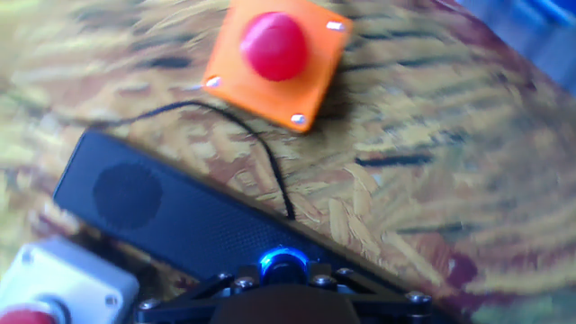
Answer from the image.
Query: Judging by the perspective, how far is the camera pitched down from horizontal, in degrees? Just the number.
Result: 89
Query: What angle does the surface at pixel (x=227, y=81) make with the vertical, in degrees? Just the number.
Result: 84
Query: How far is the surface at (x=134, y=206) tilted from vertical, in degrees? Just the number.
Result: 89
